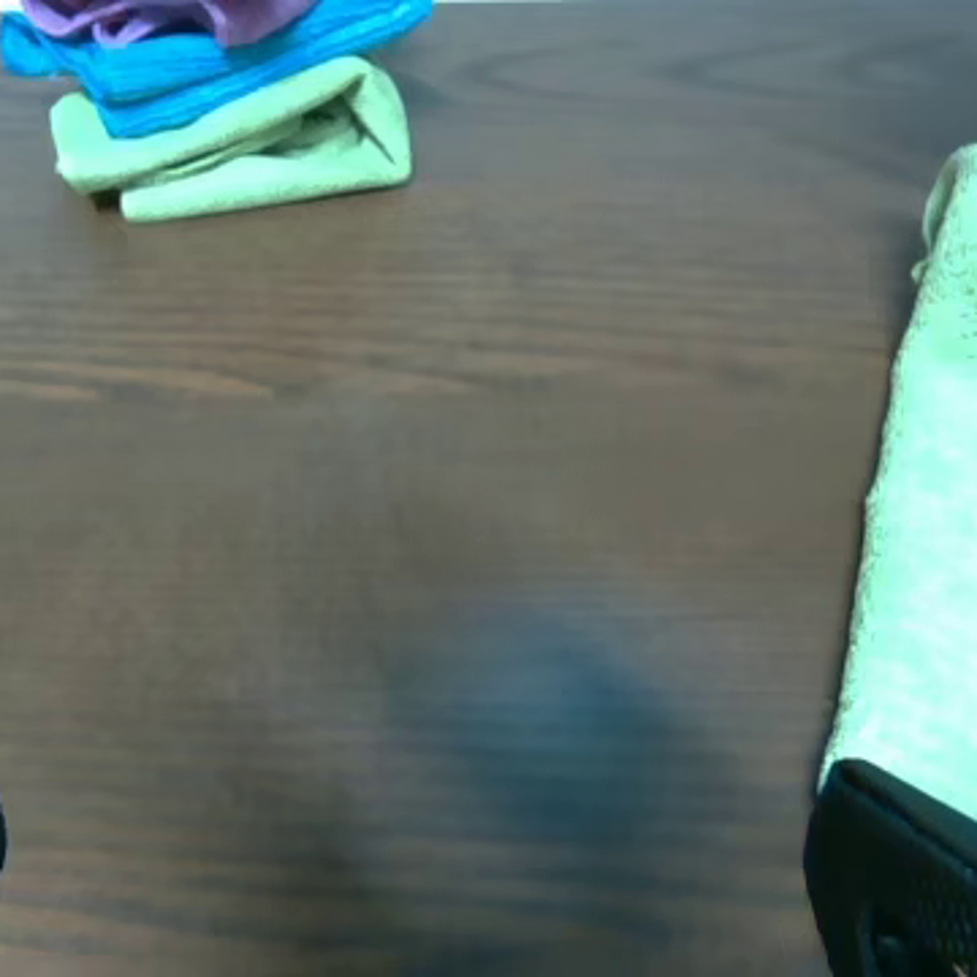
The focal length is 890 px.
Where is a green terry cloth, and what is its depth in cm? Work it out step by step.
Location: (308, 139)
Edges: (57, 166), (406, 118)
Size in pixels = sqrt((406 - 57)^2 + (166 - 118)^2) = 352 px
Physical size ≈ 15.1 cm
Depth = focal length * physical size / size in pixels = 890 * 15.1 / 352 = 38.2 cm
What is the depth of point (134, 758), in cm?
22.8
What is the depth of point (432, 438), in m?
0.30
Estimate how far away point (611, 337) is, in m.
0.33
